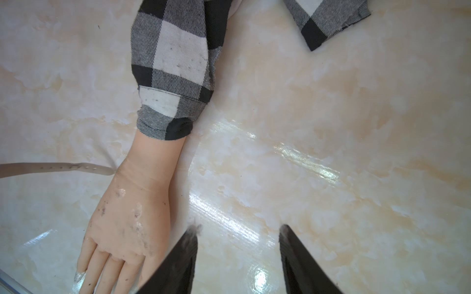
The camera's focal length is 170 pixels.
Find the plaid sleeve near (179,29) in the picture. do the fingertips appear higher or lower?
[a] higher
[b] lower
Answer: b
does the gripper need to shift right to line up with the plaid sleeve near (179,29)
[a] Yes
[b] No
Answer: b
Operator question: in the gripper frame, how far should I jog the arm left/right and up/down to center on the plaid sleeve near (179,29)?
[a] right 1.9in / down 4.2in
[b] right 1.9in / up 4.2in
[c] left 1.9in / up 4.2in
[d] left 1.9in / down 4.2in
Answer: c
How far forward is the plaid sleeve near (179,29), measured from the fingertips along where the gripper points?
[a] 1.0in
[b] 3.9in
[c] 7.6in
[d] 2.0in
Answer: b
